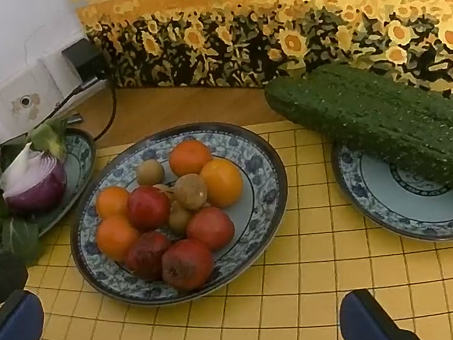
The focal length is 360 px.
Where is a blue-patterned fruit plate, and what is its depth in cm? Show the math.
Position in the image: (255, 216)
Endpoints: (77, 265), (281, 163)
Size in pixels = √((281 − 77)² + (265 − 163)²) = 228 px
Physical size ≈ 17.4 cm
Distance = focal length × physical size ÷ size in pixels = 360 × 17.4 ÷ 228 = 27.5 cm
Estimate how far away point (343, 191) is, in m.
0.238
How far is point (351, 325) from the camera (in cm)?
9.7
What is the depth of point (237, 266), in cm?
22.3
